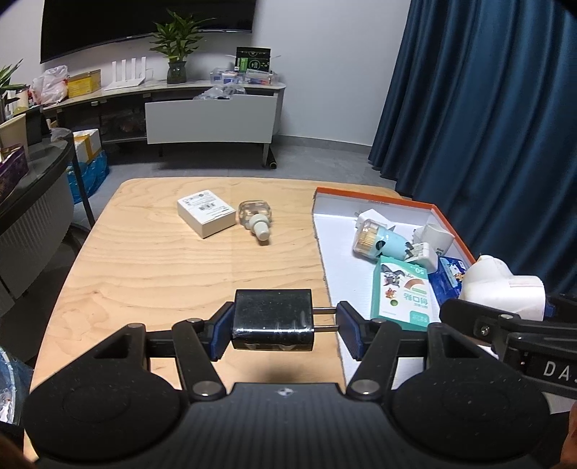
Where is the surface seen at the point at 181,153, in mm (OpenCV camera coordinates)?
(-619, -549, 1424)

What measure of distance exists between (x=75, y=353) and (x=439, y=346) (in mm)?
305

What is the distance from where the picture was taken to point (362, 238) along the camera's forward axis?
34.8 centimetres

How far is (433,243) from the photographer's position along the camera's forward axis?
352 millimetres

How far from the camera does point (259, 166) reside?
1.406 m

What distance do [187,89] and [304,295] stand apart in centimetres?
127.4

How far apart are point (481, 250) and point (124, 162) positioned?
1.825 meters

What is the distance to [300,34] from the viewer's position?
1201 millimetres

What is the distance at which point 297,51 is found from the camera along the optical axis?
1277mm

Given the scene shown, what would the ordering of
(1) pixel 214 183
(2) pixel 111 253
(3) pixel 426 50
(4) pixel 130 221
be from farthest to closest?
(3) pixel 426 50
(1) pixel 214 183
(4) pixel 130 221
(2) pixel 111 253

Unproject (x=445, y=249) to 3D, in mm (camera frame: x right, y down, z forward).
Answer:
(234, 3, 351)

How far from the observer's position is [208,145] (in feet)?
5.060

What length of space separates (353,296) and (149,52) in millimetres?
1632

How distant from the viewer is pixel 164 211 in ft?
1.289

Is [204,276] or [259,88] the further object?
[259,88]

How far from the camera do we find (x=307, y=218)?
16.88 inches

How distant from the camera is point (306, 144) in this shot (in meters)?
1.720

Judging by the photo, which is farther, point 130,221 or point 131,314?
point 130,221

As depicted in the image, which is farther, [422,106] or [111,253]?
[422,106]

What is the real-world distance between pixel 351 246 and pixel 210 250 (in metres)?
0.198

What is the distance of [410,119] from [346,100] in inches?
17.97

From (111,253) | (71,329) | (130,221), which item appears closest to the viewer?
(71,329)

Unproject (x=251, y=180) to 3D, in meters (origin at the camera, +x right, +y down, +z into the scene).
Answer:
(-0.067, -0.126, 0.500)
